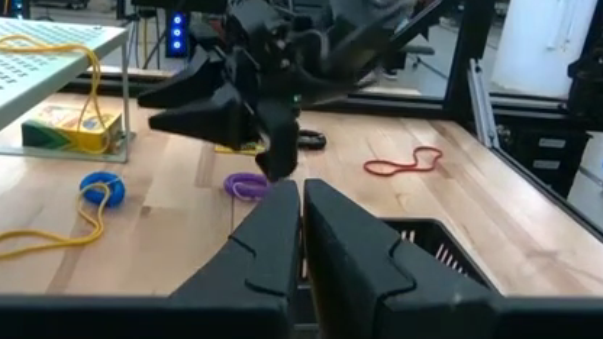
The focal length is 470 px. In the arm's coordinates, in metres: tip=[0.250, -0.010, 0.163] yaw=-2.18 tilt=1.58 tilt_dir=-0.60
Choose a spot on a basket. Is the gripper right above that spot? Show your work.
Basket: at (423, 232)
Where the gripper would land: below the image
Offset right in the image ~ 0.131 m
Offset up in the image ~ 0.223 m
Image right, in the arm's axes = (cos(yaw), sin(yaw)) = (cos(-2.18), sin(-2.18)) = (-0.572, -0.820)
Image up, in the arm's axes = (-sin(yaw), cos(yaw)) = (0.820, -0.572)
Move = offset right * image right + offset up * image up = 0.131 * (-0.572, -0.820) + 0.223 * (0.820, -0.572) = (0.108, -0.235) m
Goal = tip + move = (0.250, -0.010) + (0.108, -0.235) = (0.358, -0.245) m
Distance to move = sqrt(0.108**2 + (-0.235)**2) = 0.259 m
Lined up (within 0.02 m)? 0.259 >= 0.02, so no
